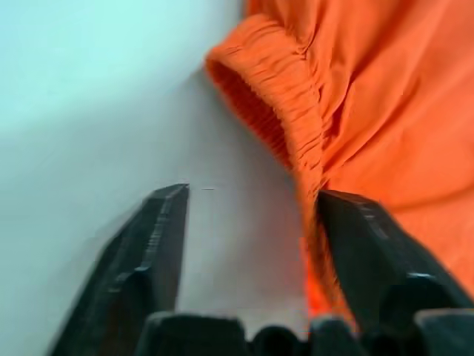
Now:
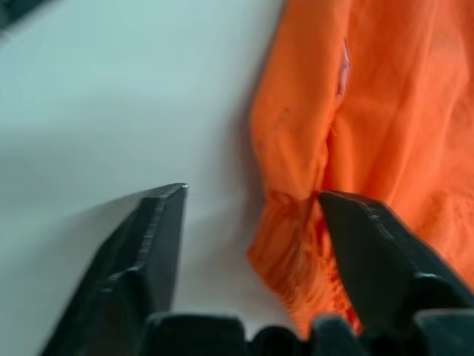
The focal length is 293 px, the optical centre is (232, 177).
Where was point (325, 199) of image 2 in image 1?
on the gripper
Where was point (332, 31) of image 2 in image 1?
out of view
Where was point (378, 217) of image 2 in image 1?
on the gripper
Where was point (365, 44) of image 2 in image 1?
out of view
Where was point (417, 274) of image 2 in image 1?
on the gripper
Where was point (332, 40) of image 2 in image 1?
out of view
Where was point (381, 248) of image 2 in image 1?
on the gripper
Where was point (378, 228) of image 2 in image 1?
on the gripper
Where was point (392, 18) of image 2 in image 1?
out of view
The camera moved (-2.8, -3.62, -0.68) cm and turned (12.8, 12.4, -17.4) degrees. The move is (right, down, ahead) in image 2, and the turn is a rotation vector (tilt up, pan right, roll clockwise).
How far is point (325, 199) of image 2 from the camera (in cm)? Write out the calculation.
In image 1: it moves with the camera, so can't triangulate
Depth ≈ 9.8 cm
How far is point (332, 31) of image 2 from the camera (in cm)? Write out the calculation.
In image 1: out of view, so can't triangulate
Depth ≈ 9.6 cm
